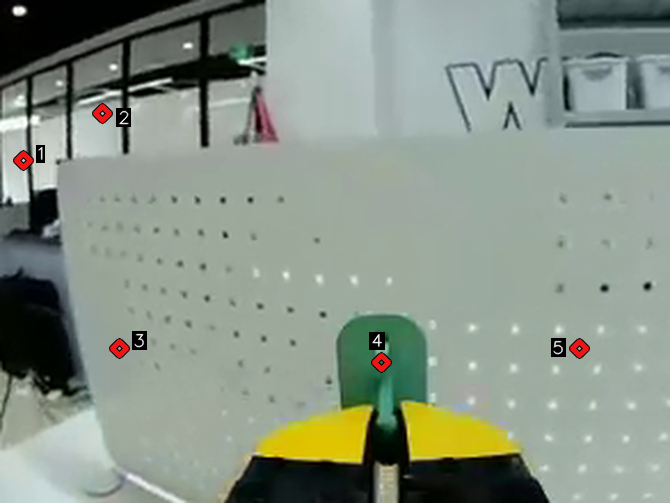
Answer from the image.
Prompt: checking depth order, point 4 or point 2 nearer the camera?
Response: Point 4.

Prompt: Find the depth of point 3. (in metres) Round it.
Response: 0.4 m.

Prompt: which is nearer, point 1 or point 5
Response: Point 5.

